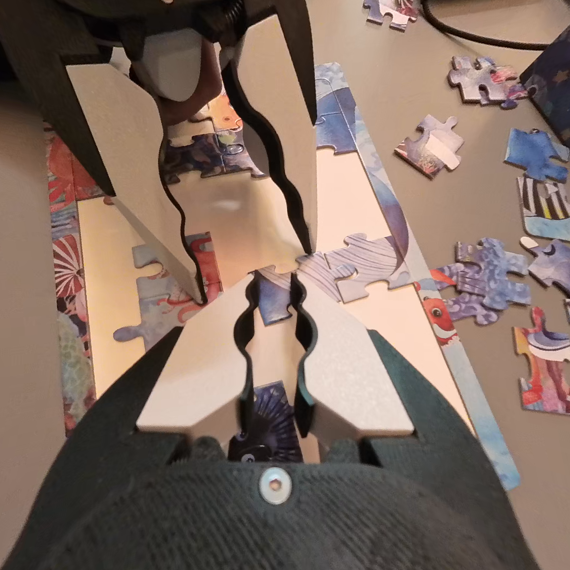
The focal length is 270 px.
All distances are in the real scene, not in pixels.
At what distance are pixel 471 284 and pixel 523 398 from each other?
0.070 m

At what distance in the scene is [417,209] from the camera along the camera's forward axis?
0.624 feet

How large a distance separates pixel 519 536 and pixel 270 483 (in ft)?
0.145

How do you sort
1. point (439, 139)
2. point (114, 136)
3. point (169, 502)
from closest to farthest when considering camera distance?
point (169, 502) → point (114, 136) → point (439, 139)

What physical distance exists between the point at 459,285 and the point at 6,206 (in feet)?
0.921

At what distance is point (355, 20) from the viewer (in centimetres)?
24.5

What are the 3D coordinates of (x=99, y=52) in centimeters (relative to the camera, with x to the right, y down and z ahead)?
(-6.5, -8.0, 9.7)

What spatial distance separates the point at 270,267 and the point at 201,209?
0.192 feet

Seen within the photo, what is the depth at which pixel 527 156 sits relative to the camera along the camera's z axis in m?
0.212

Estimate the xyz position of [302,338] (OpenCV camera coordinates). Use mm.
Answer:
(7, 22, 107)

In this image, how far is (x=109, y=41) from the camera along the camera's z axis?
99mm

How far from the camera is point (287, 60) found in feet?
0.381

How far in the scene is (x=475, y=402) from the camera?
151 millimetres

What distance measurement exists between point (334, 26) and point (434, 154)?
143 millimetres

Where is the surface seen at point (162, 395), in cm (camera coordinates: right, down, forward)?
(-3.2, 2.9, 6.8)

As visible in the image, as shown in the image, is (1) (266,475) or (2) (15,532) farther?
(2) (15,532)

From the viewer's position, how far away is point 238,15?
109 mm

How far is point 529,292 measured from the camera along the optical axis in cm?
17.5

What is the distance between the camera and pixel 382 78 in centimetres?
22.7

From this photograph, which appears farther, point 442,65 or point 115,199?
point 442,65

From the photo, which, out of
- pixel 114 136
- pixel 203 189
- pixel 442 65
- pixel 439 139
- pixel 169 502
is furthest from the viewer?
pixel 442 65

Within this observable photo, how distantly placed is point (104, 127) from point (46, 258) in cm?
10.0
